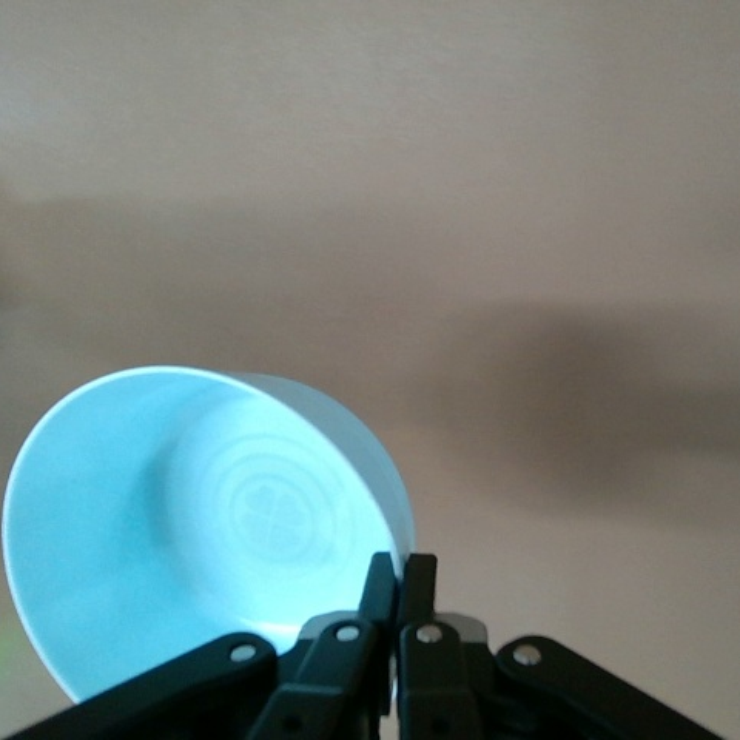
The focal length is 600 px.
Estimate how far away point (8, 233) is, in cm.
40.4
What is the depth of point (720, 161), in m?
0.26
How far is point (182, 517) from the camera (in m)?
0.20
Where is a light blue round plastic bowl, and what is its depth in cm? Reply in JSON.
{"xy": [187, 504], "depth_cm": 19.8}
